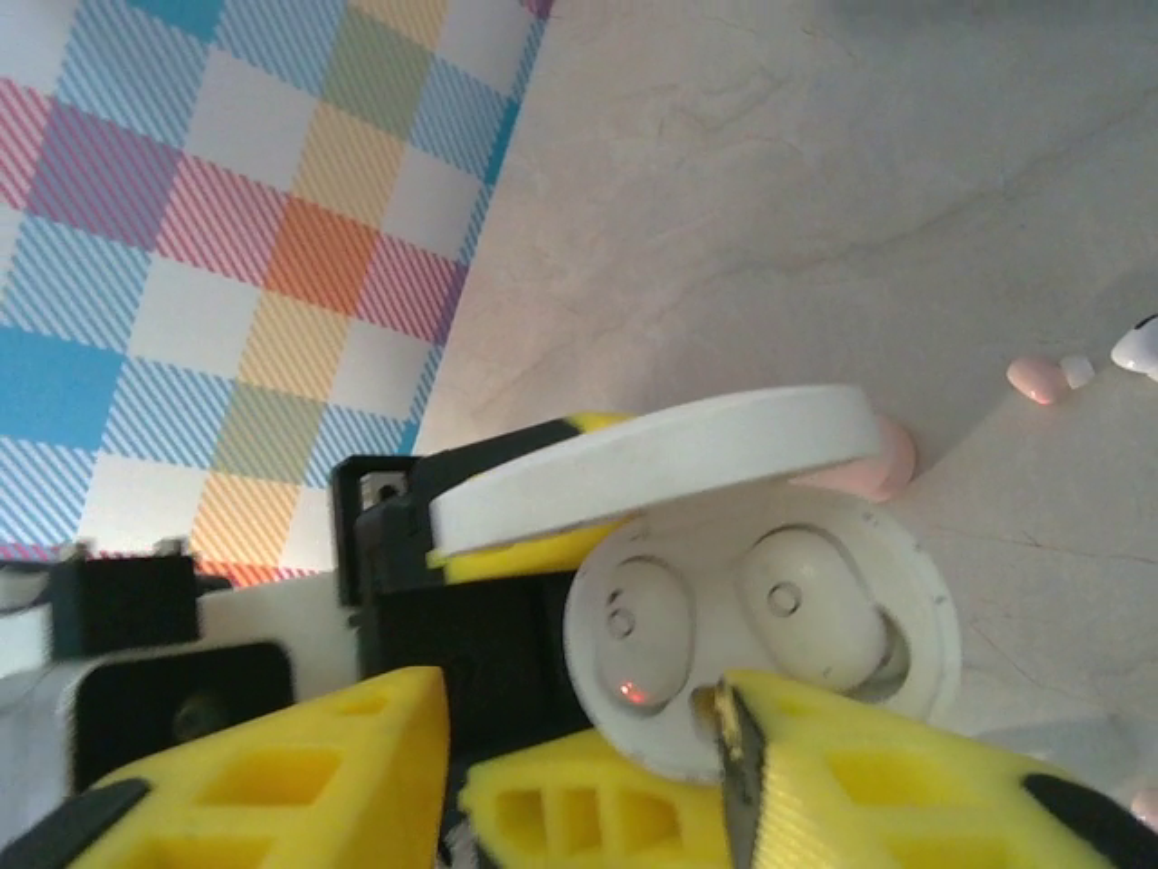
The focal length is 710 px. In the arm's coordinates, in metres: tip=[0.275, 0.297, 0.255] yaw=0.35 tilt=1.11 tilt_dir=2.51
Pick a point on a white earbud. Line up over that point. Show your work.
White earbud: at (818, 623)
Going straight down, the gripper lands at: (678, 706)
Gap right in the image: about 0.024 m
Gap up in the image: about 0.009 m
Image right, in the arm's axes = (cos(yaw), sin(yaw)) = (cos(0.35), sin(0.35)) = (0.939, 0.343)
Image up, in the arm's axes = (-sin(yaw), cos(yaw)) = (-0.343, 0.939)
Move = gap right * image right + gap up * image up = 0.024 * (0.939, 0.343) + 0.009 * (-0.343, 0.939) = (0.019, 0.017) m
New position = tip + move = (0.275, 0.297) + (0.019, 0.017) = (0.294, 0.314) m
Length of the move = sqrt(0.019^2 + 0.017^2) = 0.025 m
Lined up already (within 0.02 m)? 0.025 >= 0.02, so no
